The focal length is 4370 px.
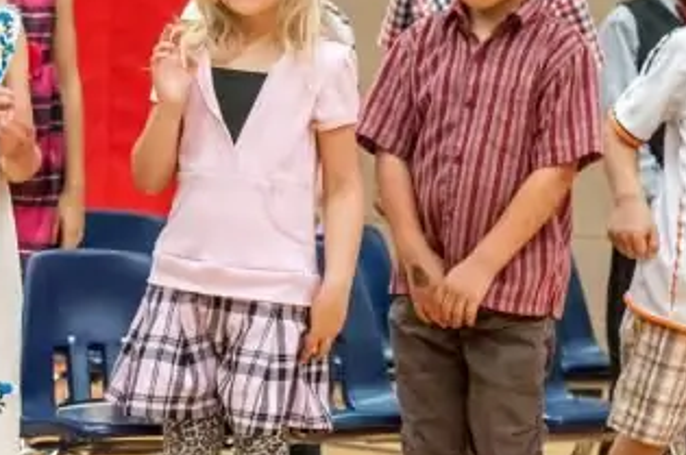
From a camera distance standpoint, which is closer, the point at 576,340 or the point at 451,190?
the point at 451,190

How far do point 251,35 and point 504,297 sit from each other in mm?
755

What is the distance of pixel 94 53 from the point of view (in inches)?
643

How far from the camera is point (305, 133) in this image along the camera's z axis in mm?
8498

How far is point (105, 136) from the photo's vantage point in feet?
53.3

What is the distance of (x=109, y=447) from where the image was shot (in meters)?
8.92

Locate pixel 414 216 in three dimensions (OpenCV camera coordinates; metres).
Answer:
(0.15, -0.02, 9.00)

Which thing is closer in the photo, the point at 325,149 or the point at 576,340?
the point at 325,149

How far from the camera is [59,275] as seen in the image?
9.32 meters

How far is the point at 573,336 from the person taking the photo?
1143 cm

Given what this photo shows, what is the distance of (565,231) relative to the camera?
29.8ft

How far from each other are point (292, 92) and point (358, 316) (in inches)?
63.5

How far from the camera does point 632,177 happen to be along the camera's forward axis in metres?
9.20

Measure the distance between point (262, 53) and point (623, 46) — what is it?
2457mm

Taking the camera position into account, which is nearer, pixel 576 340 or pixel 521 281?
pixel 521 281

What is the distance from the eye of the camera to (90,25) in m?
16.3

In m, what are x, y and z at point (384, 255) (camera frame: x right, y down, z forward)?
(0.10, 0.07, 10.99)

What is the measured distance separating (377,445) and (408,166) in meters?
2.35

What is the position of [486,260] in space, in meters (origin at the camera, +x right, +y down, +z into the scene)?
(0.29, 0.07, 8.72)

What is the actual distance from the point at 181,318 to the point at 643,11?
2786mm

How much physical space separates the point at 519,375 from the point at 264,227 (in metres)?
0.74
